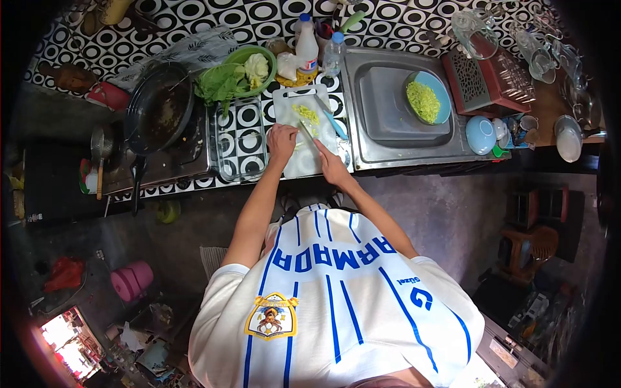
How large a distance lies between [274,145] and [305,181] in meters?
0.930

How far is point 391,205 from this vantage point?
4.916ft

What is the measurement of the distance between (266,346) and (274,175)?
431 millimetres

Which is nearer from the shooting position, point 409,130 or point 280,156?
point 280,156

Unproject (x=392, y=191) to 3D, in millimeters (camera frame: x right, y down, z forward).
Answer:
(662, 31, 1496)

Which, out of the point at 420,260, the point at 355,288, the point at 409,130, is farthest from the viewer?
the point at 409,130

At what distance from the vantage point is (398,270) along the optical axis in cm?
26.9

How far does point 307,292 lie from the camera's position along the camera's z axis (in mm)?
251

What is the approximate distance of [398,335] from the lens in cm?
16.1

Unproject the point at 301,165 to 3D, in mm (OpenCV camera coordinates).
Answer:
(-26, -76, 686)

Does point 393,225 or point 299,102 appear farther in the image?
point 299,102

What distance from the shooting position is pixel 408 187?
1493 mm

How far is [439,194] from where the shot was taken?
1.546 metres

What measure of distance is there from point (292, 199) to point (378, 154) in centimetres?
89.6

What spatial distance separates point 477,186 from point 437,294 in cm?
218.8

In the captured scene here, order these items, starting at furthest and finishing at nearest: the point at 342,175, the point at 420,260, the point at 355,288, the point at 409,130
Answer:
the point at 409,130, the point at 342,175, the point at 420,260, the point at 355,288

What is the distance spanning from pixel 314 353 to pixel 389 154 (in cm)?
67.1

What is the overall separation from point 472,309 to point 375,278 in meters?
0.165

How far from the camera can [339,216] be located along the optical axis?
0.489 metres

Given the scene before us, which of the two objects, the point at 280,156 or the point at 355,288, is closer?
the point at 355,288

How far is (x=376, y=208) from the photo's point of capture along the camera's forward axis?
49.3cm

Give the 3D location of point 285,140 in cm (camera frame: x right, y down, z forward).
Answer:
(-7.2, -14.4, 59.5)

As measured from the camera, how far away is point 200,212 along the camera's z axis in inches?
56.59
